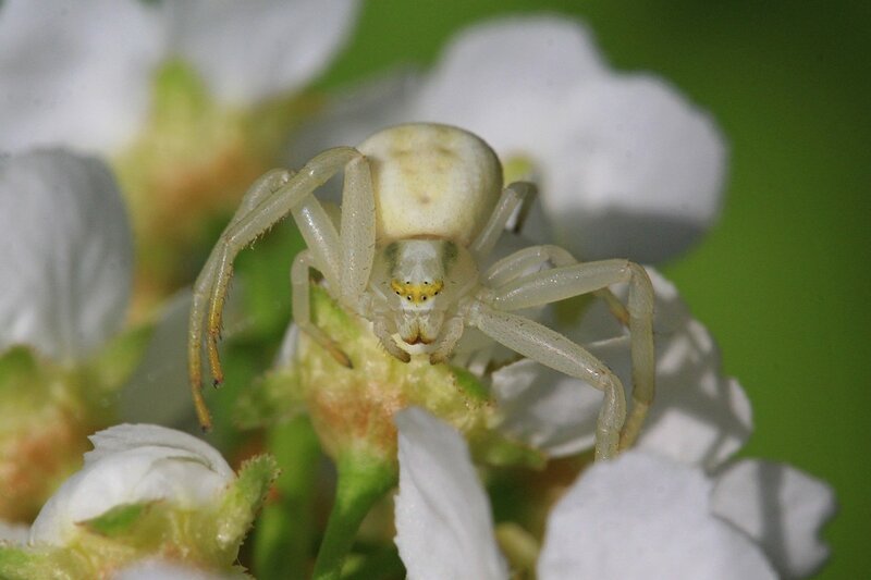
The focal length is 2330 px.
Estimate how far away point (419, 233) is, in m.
0.077
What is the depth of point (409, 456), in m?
0.064
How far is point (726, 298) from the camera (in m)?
0.109
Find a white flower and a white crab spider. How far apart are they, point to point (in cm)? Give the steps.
White flower: at (565, 134), depth ≈ 9.0 cm
White crab spider: at (430, 263), depth ≈ 7.6 cm
Offset in the image plane ≈ 0.7 cm
Depth offset = 9.0 - 7.6 = 1.4 cm
Total distance = √(offset in the image plane² + depth offset²) = √(0.7² + 1.4²) = 1.6 cm
